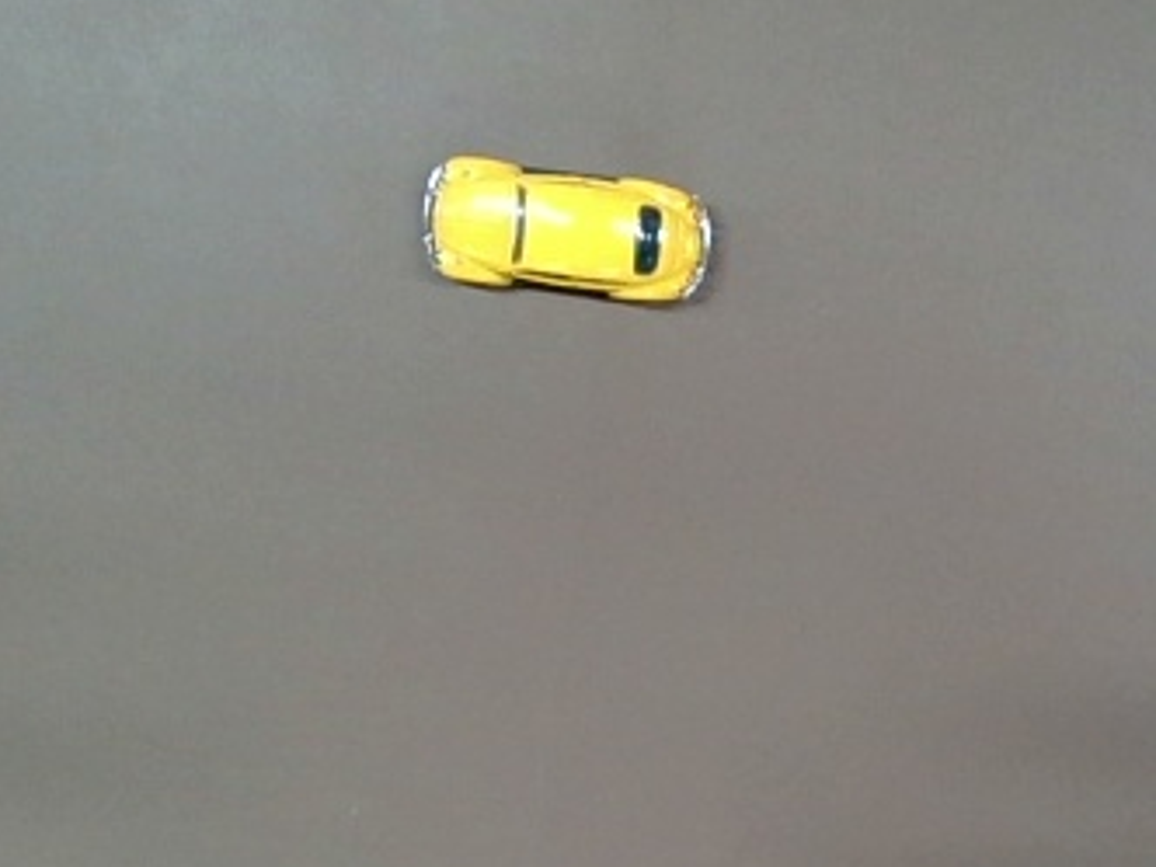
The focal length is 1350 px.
The span of the yellow beetle car at column 562, row 231 from edge to edge is 4.2cm.
The longest measurement of the yellow beetle car at column 562, row 231 is around 11.3cm.
